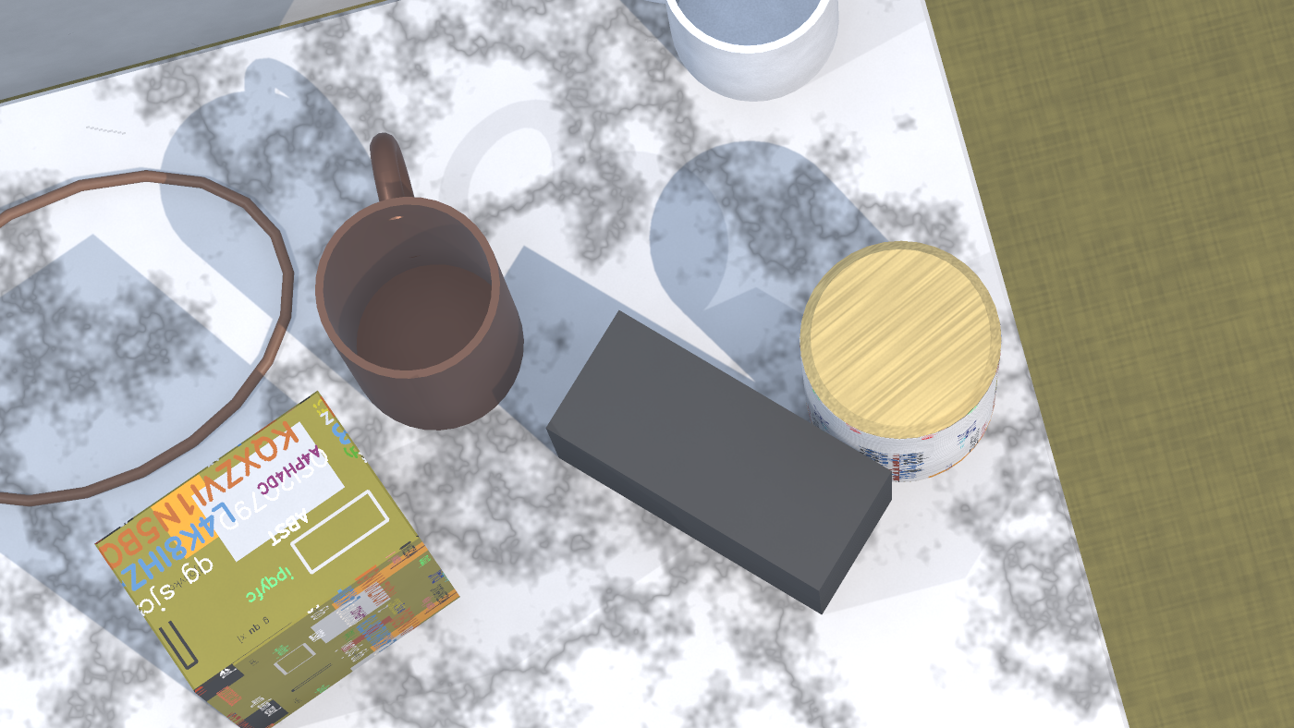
Is the can near x=902, y=357 at less than 3 metres from the camera? Format: JSON
Answer:
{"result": true}
The mug near x=419, y=305 or the surface at x=1278, y=451: which one is farther away from the camera? Format: JSON
Answer:
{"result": "surface at x=1278, y=451"}
In this picture, how far from the camera is the block near x=720, y=462? Answer in meters. Round it. Format: JSON
Answer:
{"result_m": 1.8}
From the camera's point of view, how much farther is the surface at x=1000, y=249 than the box near x=277, y=568? Answer in meters. Round it. Format: JSON
Answer:
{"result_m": 1.1}
quick q: the surface at x=762, y=631 under 4.4 metres from the cam? Format: JSON
Answer:
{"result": true}
Checking: how far is the surface at x=384, y=628 from my camera right now? Answer in meters. Round it. Format: JSON
Answer:
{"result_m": 1.8}
Checking: how far is the surface at x=397, y=510 from my camera right now? Answer in meters. Round it. Format: JSON
Answer:
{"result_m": 1.7}
Depth of the surface at x=849, y=87 from the viewer? Answer in meters. Round it. Format: JSON
Answer:
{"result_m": 1.9}
